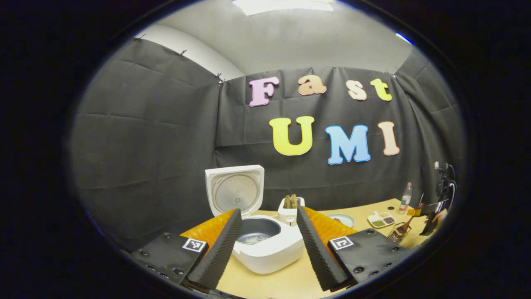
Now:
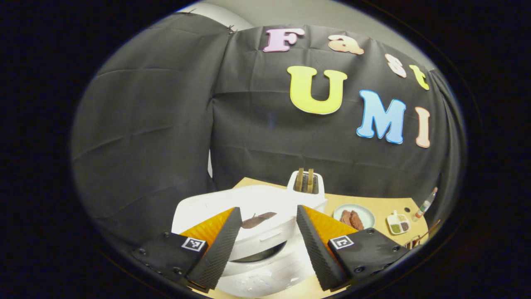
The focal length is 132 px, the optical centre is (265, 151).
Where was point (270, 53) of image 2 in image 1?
[255, 108]
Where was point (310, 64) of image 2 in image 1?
[285, 114]
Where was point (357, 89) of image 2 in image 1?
[323, 127]
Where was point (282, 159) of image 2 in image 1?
[274, 192]
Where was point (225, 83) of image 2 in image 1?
[223, 137]
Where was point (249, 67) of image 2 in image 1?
[240, 122]
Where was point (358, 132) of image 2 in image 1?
[329, 161]
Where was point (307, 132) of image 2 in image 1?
[290, 169]
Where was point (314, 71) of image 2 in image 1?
[289, 121]
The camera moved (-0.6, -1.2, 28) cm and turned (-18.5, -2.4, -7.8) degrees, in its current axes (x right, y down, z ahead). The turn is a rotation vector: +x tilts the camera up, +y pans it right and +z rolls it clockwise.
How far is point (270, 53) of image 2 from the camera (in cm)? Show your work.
In image 1: (255, 108)
Lens distortion: too large to triangulate
Depth by eye ≈ 69.4 cm
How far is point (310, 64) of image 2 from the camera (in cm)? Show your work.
In image 1: (285, 114)
Lens distortion: too large to triangulate
Depth by eye ≈ 62.2 cm
